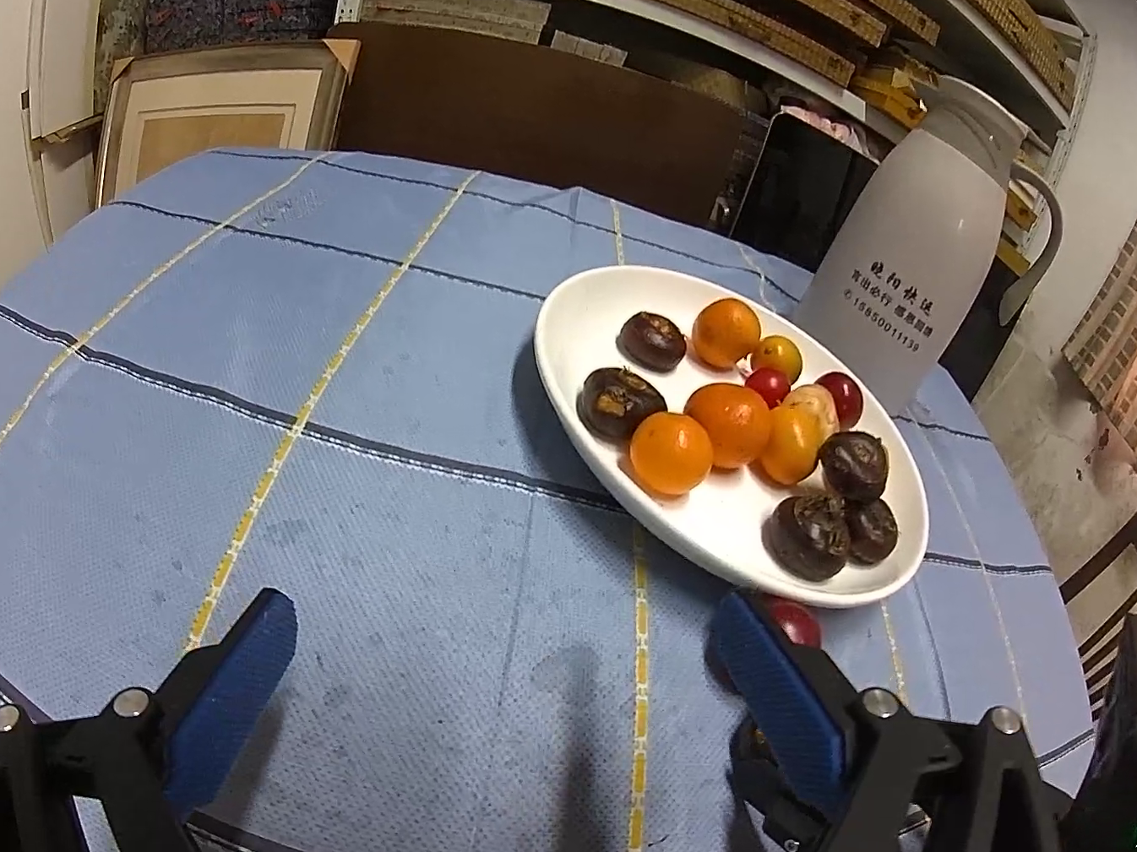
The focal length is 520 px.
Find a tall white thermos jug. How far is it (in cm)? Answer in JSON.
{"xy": [900, 277], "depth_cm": 29.5}
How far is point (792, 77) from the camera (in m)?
0.781
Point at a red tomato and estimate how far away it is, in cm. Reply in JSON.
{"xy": [848, 399], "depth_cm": 28.3}
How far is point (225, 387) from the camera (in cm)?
22.6
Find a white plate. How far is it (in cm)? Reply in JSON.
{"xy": [608, 300], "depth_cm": 31.3}
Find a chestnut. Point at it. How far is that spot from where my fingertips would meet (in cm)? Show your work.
Where the fingertips would meet: at (504, 586), depth ≈ 13.1 cm
Chestnut: at (650, 338), depth ≈ 28.8 cm
Ahead = object depth - fingertip depth = 28.8 - 13.1 = 15.7 cm
Right of the fingertips ≈ 8.4 cm
Down from the fingertips ≈ -10.0 cm
Straight-line distance = √(ahead² + right² + down²) = √(15.7² + 8.4² + (-10.0)²) = 20.4 cm
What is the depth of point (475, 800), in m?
0.134
